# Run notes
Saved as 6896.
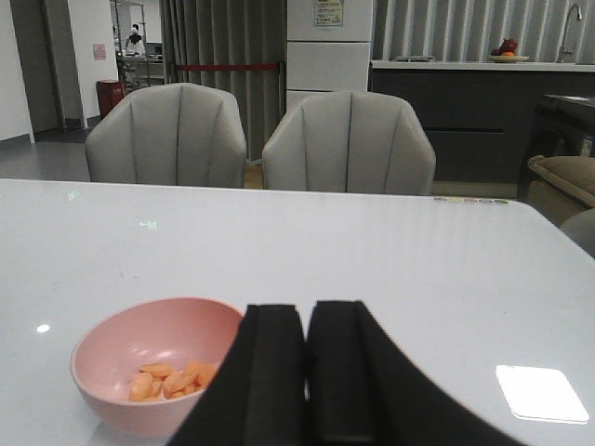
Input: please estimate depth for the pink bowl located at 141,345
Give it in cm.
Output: 40.1 cm
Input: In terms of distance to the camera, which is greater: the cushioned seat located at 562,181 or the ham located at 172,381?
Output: the cushioned seat
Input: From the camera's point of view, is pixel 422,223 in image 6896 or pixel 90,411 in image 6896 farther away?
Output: pixel 422,223 in image 6896
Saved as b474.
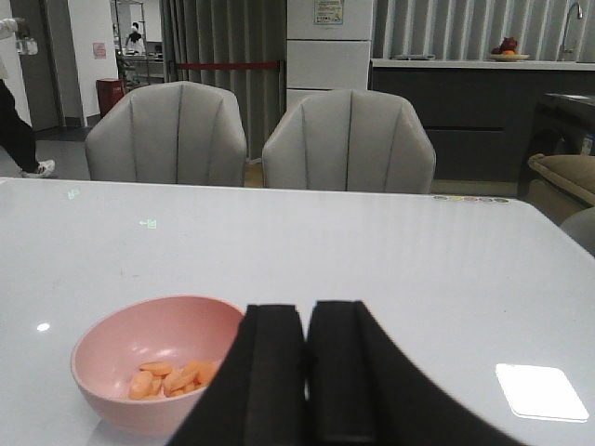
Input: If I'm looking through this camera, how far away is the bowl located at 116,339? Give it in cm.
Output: 38.7 cm
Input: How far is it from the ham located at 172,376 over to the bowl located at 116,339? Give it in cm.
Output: 5.6 cm
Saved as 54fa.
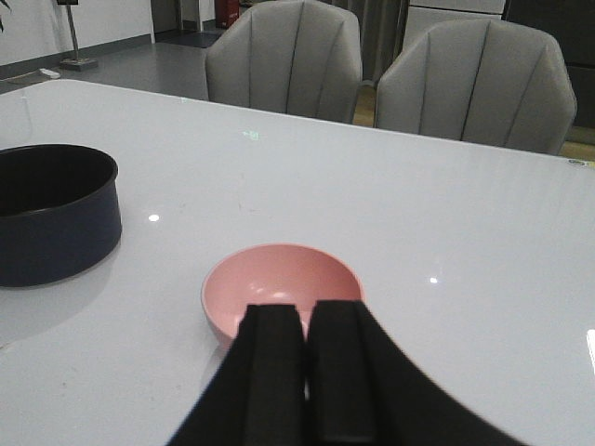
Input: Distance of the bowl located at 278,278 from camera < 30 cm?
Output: nope
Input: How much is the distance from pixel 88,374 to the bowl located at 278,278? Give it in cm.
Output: 17.7 cm
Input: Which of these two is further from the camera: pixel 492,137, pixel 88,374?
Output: pixel 492,137
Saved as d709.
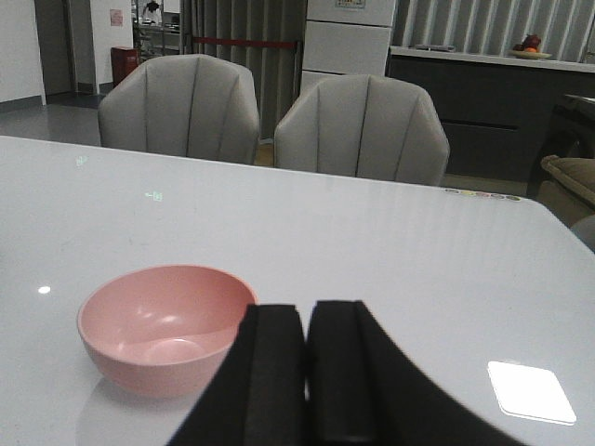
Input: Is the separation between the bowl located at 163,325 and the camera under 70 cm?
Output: yep
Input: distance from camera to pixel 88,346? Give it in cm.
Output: 31.2 cm
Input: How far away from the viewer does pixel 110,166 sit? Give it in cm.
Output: 85.1 cm
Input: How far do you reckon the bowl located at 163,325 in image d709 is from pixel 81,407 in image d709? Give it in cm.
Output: 9.2 cm
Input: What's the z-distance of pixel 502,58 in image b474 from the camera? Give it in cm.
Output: 312.2 cm
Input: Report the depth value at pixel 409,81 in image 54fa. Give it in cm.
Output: 121.7 cm
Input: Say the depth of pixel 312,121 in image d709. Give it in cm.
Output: 130.2 cm
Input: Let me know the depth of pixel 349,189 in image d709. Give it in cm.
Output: 84.6 cm
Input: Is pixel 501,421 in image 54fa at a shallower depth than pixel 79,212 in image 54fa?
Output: yep
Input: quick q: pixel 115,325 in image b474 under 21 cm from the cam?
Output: nope
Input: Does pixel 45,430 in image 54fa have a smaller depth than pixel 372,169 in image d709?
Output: yep
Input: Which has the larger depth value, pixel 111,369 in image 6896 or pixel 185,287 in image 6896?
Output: pixel 185,287 in image 6896
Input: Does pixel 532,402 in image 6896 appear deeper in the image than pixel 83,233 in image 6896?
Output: nope
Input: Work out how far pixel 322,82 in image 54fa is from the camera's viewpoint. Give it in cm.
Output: 135.1 cm
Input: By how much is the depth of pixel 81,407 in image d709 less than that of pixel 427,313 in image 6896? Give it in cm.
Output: 17.5 cm
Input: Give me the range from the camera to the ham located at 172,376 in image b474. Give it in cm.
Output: 38.4 cm
